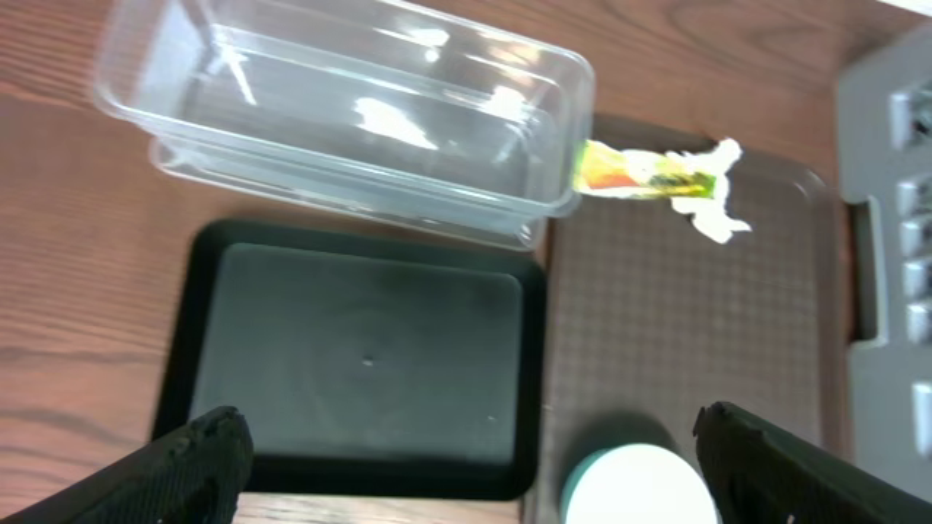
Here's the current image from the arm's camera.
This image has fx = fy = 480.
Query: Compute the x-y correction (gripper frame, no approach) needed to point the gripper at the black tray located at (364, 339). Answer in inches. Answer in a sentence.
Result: You'd move 3.3 inches left and 6.0 inches down.
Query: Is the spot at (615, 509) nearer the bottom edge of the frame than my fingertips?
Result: Yes.
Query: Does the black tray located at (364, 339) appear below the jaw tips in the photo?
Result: No.
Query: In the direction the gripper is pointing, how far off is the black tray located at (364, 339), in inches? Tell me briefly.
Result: Around 9.6 inches forward.
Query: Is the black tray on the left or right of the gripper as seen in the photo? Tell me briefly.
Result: Confirmed: left.
